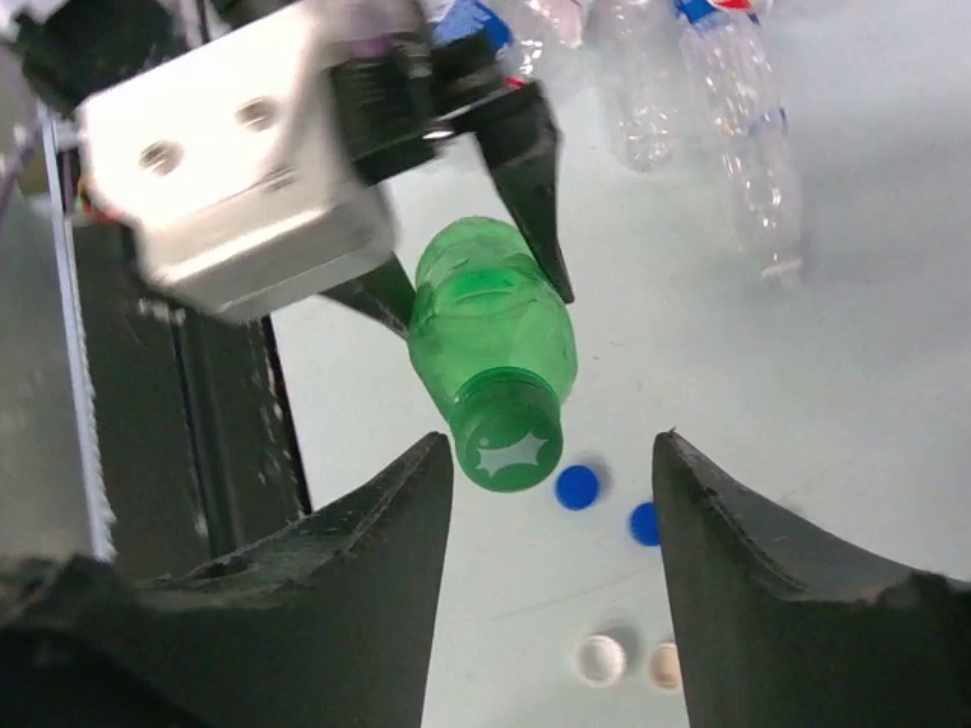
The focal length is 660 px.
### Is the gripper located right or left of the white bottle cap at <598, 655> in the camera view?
Left

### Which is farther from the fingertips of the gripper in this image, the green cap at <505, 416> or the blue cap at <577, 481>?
The blue cap

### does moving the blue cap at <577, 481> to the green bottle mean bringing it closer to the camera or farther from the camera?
Closer

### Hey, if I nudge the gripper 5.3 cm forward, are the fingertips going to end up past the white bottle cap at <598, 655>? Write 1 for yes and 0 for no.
1

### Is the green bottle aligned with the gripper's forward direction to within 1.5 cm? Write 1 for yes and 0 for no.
0

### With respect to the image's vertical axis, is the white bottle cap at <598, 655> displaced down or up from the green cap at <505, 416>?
Down

